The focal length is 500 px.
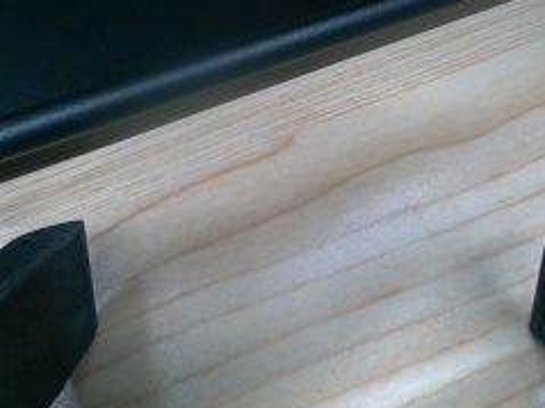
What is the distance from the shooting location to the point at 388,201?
0.147 metres

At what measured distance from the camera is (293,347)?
13.1cm

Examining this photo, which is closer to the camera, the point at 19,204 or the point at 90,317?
the point at 90,317

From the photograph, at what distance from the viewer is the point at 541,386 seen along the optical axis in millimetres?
127

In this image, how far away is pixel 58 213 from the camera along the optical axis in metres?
0.147

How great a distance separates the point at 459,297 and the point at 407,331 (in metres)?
0.018

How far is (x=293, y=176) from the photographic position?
0.493ft

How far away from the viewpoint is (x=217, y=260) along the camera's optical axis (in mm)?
140

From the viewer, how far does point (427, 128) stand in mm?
156

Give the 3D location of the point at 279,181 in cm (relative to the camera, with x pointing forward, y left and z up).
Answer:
(15.0, -0.2, 0.7)

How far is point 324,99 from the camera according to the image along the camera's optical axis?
0.160 m

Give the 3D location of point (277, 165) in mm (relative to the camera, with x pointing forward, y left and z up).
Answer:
(152, -1, 12)

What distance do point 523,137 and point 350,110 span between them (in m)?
0.054

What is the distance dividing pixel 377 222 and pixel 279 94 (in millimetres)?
53

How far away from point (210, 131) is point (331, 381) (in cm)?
8.3

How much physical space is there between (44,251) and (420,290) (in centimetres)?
9.7

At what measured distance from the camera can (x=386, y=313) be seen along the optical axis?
135 millimetres

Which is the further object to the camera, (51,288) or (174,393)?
(174,393)

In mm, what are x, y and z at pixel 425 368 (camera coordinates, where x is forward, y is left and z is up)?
(129, -40, -43)

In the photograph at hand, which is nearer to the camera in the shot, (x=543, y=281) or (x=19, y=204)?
(x=543, y=281)
